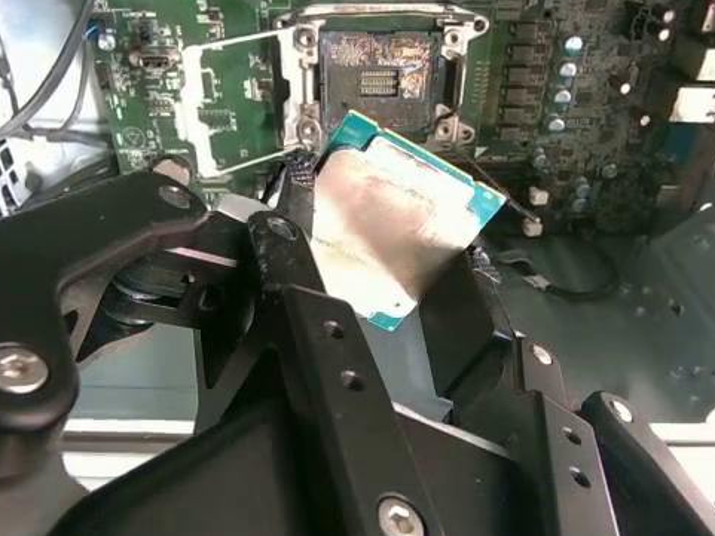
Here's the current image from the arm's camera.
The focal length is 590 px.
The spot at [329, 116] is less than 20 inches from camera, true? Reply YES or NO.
YES
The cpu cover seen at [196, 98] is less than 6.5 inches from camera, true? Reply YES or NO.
NO
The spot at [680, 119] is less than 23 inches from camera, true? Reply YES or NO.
YES
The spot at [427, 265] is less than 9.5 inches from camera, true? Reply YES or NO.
YES
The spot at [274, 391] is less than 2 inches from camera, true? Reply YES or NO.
NO
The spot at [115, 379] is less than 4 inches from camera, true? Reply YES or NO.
NO
